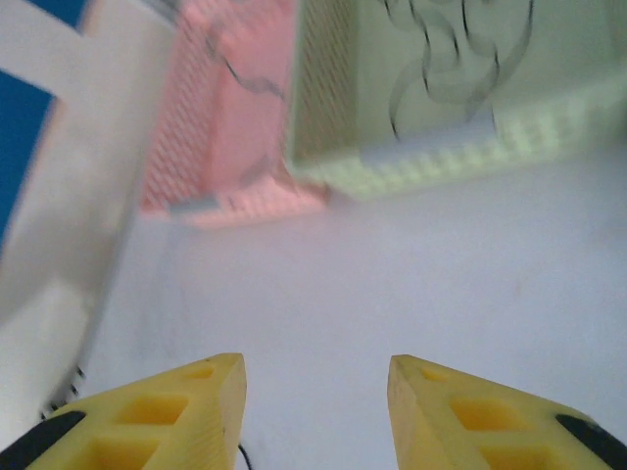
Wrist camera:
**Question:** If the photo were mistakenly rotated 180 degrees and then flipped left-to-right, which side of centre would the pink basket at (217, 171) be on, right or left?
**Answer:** Left

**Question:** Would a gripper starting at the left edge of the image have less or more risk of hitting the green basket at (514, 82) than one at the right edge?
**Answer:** Less

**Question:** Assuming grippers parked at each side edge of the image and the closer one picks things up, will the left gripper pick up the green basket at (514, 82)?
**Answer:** No

